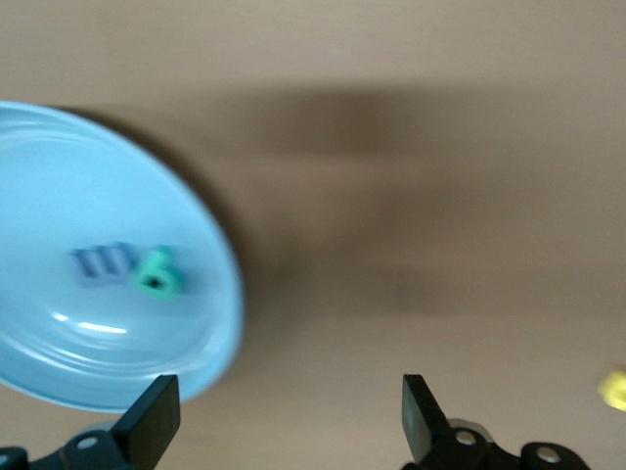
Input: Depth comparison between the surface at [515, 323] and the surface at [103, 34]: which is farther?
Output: the surface at [515, 323]
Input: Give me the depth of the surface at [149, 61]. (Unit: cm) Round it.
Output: approximately 18 centimetres
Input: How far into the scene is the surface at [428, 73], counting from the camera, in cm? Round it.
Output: approximately 17 centimetres
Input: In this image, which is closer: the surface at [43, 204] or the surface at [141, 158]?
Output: the surface at [141, 158]
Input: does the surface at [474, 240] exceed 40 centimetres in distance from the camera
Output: no
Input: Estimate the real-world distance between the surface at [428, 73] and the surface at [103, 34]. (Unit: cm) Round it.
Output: approximately 15 centimetres
